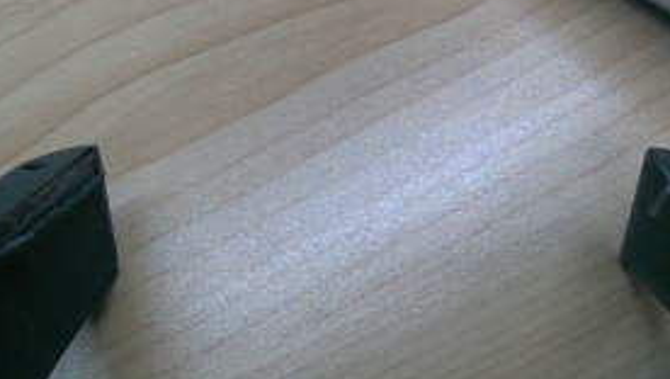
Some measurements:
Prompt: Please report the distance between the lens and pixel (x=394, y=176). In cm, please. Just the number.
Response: 10.7

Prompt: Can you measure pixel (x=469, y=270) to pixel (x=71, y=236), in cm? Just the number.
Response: 6.9

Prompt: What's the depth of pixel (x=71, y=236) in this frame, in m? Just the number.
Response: 0.075

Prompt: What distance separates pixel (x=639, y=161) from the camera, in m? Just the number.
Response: 0.110

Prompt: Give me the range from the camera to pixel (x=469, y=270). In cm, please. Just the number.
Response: 10.1

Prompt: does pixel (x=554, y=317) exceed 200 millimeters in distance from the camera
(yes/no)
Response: No

